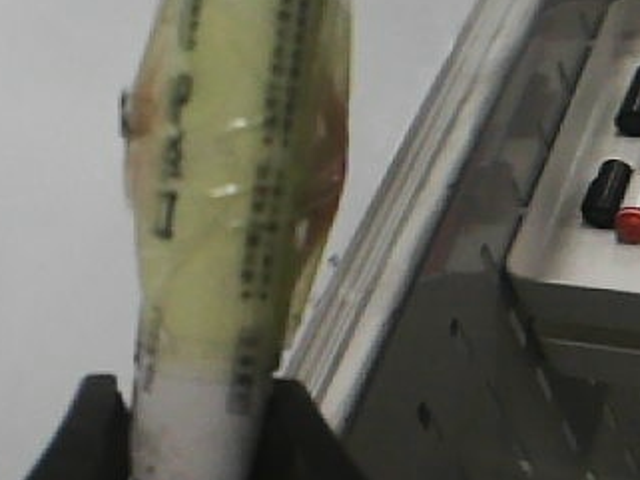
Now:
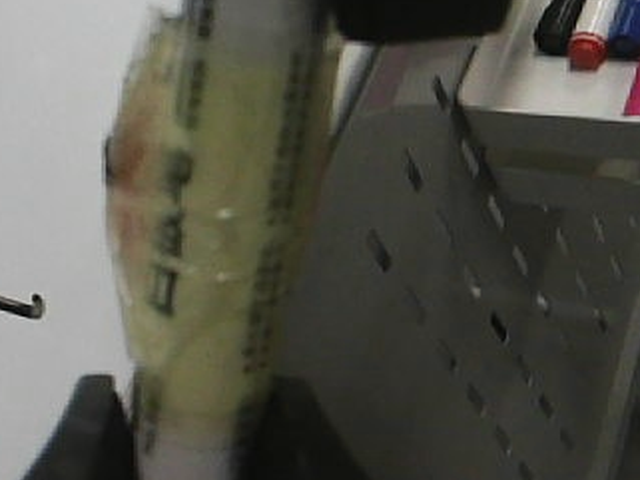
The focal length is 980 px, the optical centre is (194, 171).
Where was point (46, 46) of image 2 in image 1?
[114, 215]
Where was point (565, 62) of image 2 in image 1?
[612, 235]
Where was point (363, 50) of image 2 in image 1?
[423, 227]
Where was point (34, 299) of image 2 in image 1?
hidden
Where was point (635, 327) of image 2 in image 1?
out of view
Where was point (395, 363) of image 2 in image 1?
out of view
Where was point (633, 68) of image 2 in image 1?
out of view
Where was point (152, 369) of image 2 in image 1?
moved
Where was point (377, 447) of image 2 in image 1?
out of view
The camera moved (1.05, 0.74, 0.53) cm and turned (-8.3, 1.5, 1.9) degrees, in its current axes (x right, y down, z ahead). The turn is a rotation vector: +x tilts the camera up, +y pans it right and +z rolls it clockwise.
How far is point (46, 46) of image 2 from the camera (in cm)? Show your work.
In image 1: (114, 215)
Lens distortion: small
With the camera's turn undone = (114, 215) rotated by (8.3, -1.5, -1.9) degrees = (87, 76)
Parallax in x = 87 - 46 = 41 px
Pixels from centre = 87 - 194 = -107 px
Depth = (focal length · move right - pixels from centre · move ahead) / parallax = (980 · 1.05 - (-107) · 0.53) / 41 = (1029 - (-56.71)) / 41 = 1085.71 / 41 = 26.5 cm
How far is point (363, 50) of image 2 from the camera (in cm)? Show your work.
In image 1: (423, 227)
Lens distortion: small
With the camera's turn undone = (423, 227) rotated by (8.3, -1.5, -1.9) degrees = (396, 78)
Parallax in x = 396 - 363 = 33 px
Pixels from centre = 396 - 194 = 202 px
Depth = (focal length · move right - pixels from centre · move ahead) / parallax = (980 · 1.05 - 202 · 0.53) / 33 = (1029 - 107.06) / 33 = 921.94 / 33 = 27.9 cm
